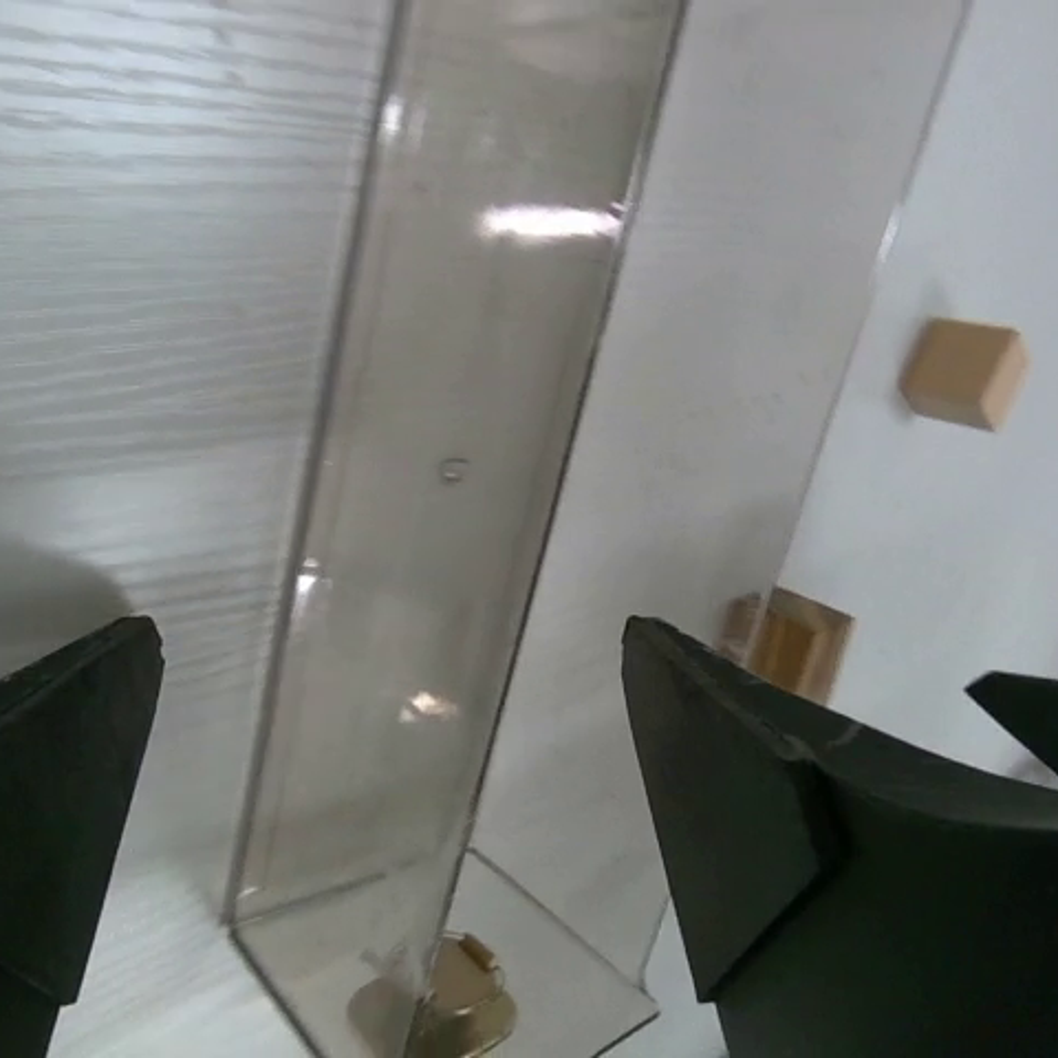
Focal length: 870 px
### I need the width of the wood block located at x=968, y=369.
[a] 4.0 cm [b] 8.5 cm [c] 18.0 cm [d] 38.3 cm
a

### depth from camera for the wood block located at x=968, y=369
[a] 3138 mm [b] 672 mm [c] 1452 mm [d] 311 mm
d

